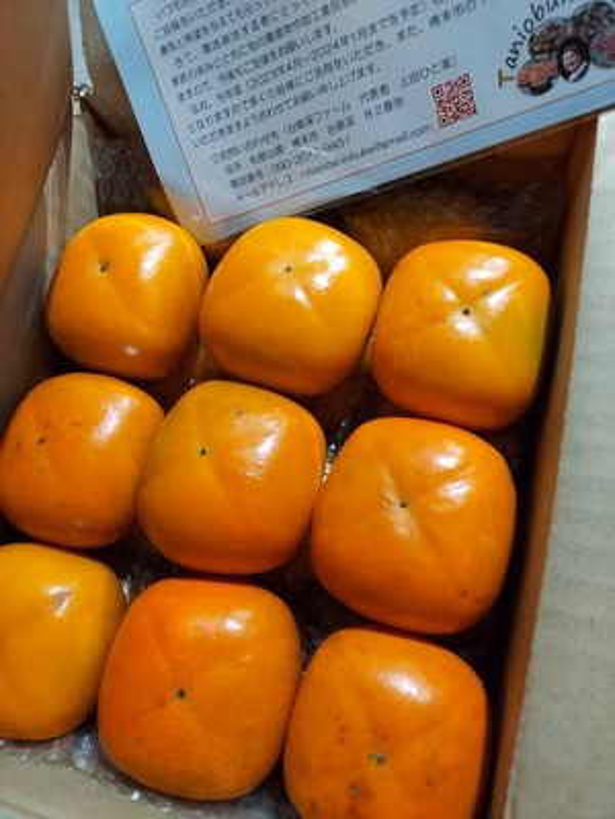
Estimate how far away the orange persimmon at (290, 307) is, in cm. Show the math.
Opposite edges: (200, 303), (379, 302)
True span ≈ 8.4 cm
Span in the image = √((379 - 200)² + (303 - 302)²) = 179 px
Focal length ≈ 590 px
Depth = focal length · true span / span in the image = 590 · 8.4 / 179 = 27.7 cm
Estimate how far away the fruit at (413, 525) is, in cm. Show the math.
Opposite edges: (415, 418), (415, 633)
True span ≈ 8.9 cm
Span in the image = 633 - 418 = 215 px
Depth = focal length · true span / span in the image = 590 · 8.9 / 215 = 24.4 cm
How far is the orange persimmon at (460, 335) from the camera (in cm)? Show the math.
Opposite edges: (460, 239), (460, 427)
True span ≈ 8.3 cm
Span in the image = 427 - 239 = 188 px
Depth = focal length · true span / span in the image = 590 · 8.3 / 188 = 26.0 cm
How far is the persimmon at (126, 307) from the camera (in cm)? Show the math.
Opposite edges: (128, 213), (128, 379)
True span ≈ 8.4 cm
Span in the image = 379 - 213 = 166 px
Depth = focal length · true span / span in the image = 590 · 8.4 / 166 = 29.9 cm
